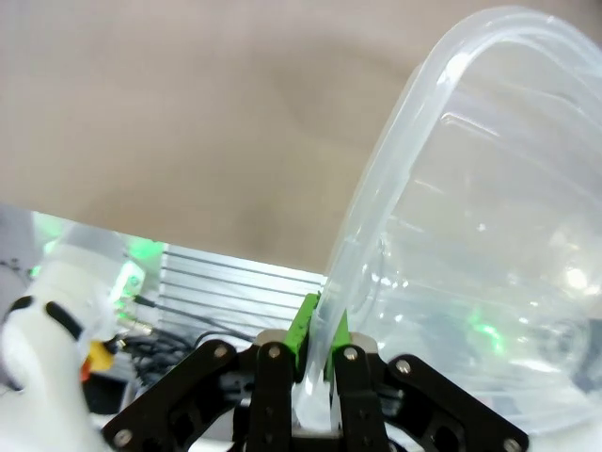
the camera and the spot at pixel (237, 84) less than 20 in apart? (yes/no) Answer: Yes.
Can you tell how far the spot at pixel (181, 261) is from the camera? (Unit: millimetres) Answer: 512 mm.
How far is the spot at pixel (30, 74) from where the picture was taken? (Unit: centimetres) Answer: 23.4 cm.
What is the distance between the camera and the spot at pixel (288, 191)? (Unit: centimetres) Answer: 32.4 cm.
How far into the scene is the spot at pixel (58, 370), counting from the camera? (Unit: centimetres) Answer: 27.8 cm.
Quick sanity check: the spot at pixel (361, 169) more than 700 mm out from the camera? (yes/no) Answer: No.
